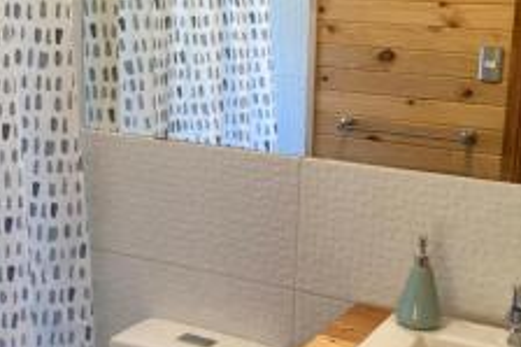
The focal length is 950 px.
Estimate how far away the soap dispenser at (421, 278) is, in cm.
191.8
